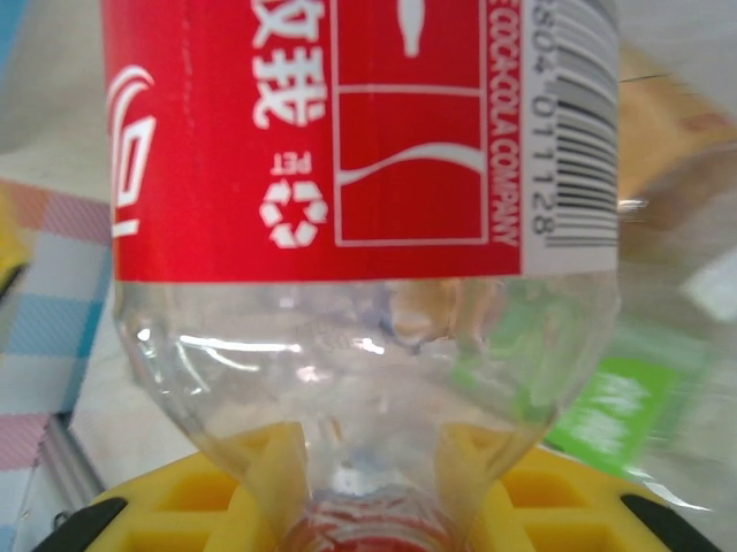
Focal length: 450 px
How far from the camera would you say the surface at [88, 67] is in centimeters? Leave out the unit.
Answer:
34.2
Let me know the depth of the surface at [243, 299]. Answer in centimeters. Leave out the unit.
Answer:
6.1
is the camera less than 9 centimetres away from the surface at [324, 464]
Answer:
yes
